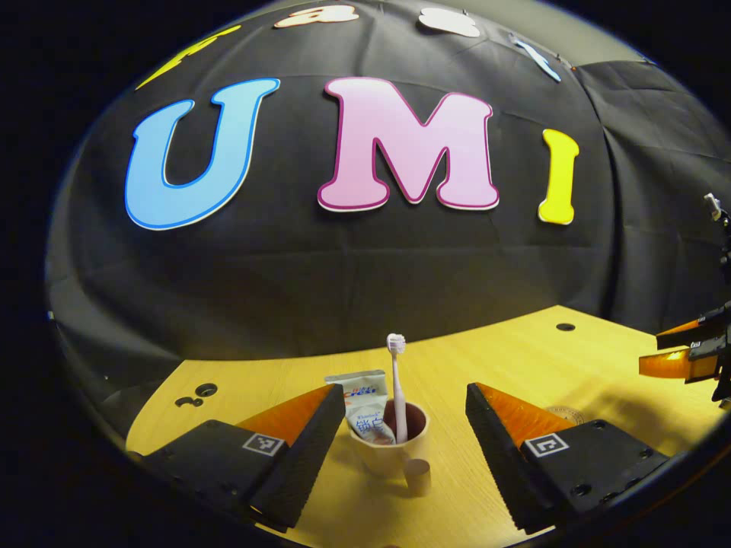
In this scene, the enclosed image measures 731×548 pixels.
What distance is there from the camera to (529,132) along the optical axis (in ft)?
1.26

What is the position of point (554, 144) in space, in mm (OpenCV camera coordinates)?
(463, -391, 399)

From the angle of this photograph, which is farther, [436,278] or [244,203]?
[436,278]

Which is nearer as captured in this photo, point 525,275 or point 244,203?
point 244,203

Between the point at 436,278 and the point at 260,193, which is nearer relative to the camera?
the point at 260,193

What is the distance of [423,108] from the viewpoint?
0.34m

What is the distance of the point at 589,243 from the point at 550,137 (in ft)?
1.31

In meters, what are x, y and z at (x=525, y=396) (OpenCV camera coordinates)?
(0.219, 0.204, 0.252)

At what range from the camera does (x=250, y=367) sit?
0.42 meters

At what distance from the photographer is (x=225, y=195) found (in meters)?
0.33

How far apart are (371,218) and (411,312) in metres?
0.22

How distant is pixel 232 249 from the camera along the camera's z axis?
368 mm

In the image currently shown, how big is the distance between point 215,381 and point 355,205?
44.2cm

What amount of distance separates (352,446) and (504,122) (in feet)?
2.30

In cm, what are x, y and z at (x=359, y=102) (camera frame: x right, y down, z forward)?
(-2.8, -33.1, 32.0)

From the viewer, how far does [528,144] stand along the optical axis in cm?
39.3

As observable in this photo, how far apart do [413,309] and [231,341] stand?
37.7 centimetres

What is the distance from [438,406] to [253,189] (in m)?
0.46

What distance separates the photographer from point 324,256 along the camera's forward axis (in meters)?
0.40

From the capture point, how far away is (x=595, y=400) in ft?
0.59

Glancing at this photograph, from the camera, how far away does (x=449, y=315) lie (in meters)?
0.50
